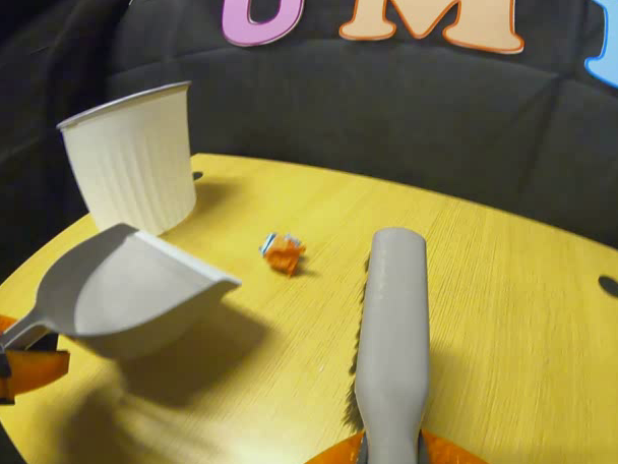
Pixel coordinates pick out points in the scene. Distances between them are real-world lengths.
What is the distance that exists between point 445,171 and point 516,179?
5.70 inches

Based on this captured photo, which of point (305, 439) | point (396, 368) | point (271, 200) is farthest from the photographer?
point (271, 200)

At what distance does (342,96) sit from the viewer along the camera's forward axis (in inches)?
25.04

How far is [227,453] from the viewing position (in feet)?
0.697

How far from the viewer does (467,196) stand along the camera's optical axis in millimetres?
613

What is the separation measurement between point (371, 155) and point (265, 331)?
0.493m

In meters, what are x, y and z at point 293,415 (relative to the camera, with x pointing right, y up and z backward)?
(-0.023, -0.176, -0.243)

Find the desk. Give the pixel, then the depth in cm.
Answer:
(551, 405), 20.3 cm

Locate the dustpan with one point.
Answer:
[130,291]

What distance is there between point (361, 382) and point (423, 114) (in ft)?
1.968

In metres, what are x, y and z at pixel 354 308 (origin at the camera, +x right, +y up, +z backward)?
(0.049, -0.096, -0.349)

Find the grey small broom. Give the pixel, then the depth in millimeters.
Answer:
(393, 324), 124 millimeters

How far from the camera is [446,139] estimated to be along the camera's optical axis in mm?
576

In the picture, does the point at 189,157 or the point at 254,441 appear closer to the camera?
the point at 254,441

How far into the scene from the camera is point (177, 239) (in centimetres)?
50.4

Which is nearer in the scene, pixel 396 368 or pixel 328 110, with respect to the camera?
pixel 396 368

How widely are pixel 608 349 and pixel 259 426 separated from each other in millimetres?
408

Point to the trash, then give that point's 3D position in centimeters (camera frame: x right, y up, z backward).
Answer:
[284, 254], at (-3.1, -3.1, -40.3)

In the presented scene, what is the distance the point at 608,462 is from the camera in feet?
0.413

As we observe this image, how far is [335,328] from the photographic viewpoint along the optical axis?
0.327 meters

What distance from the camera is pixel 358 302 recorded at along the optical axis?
357 millimetres
